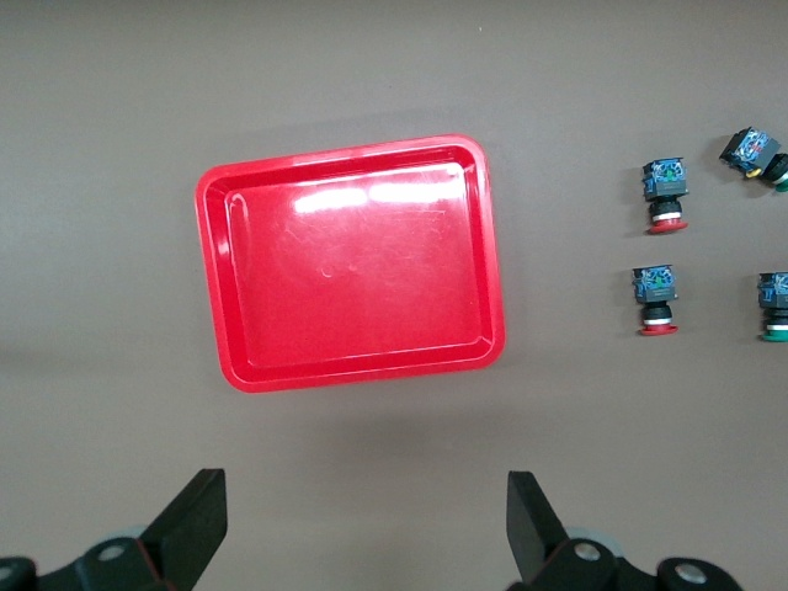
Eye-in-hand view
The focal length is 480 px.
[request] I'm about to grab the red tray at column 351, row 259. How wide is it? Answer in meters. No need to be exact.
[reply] 0.33 m.
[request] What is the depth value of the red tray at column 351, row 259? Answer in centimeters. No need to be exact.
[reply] 57 cm.
